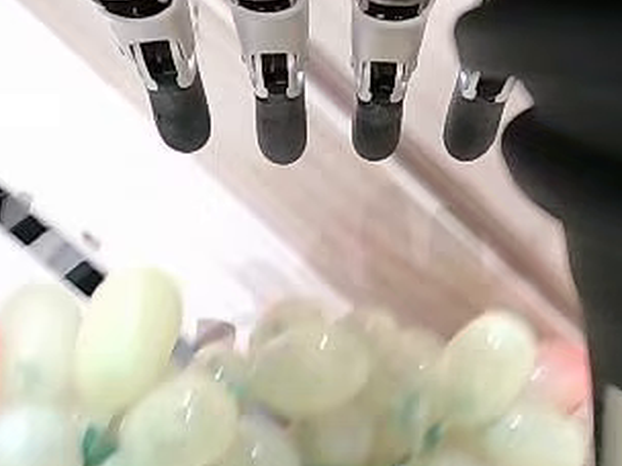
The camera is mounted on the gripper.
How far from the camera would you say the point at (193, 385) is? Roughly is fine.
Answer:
Relative to the camera, the point at (193, 385) sits at a depth of 5 inches.
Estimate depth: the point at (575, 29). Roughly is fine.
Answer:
The point at (575, 29) is at a depth of 2 inches.
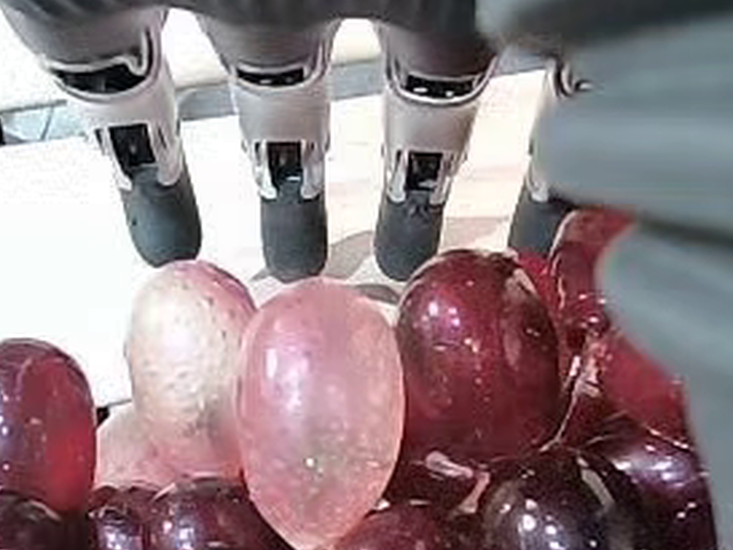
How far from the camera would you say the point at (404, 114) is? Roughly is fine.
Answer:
Relative to the camera, the point at (404, 114) sits at a depth of 6 inches.
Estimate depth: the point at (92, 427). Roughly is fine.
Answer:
The point at (92, 427) is at a depth of 5 inches.
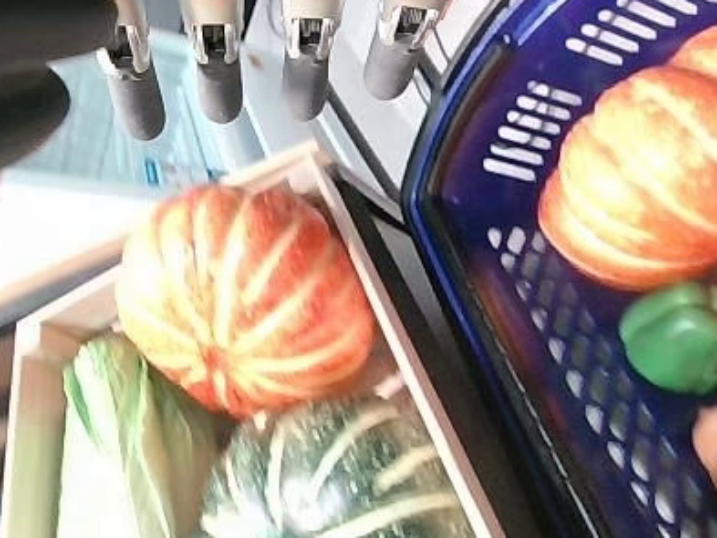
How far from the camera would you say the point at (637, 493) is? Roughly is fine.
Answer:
Relative to the camera, the point at (637, 493) sits at a depth of 18 inches.
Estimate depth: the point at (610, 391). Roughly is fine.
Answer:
The point at (610, 391) is at a depth of 19 inches.
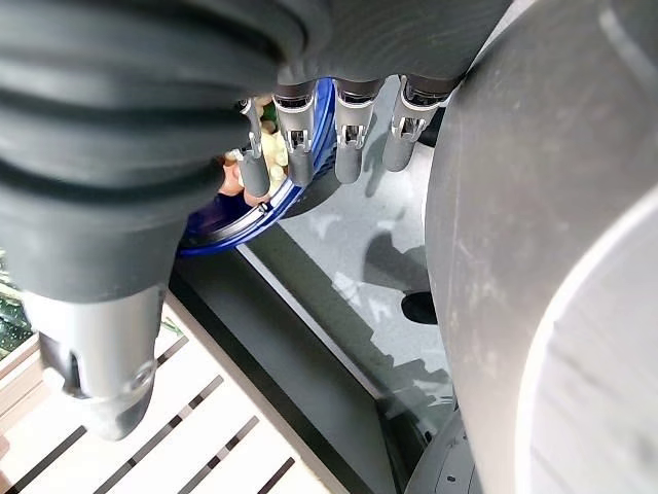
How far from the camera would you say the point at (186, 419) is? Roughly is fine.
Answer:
Relative to the camera, the point at (186, 419) sits at a depth of 17 inches.
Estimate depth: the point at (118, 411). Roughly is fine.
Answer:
The point at (118, 411) is at a depth of 4 inches.
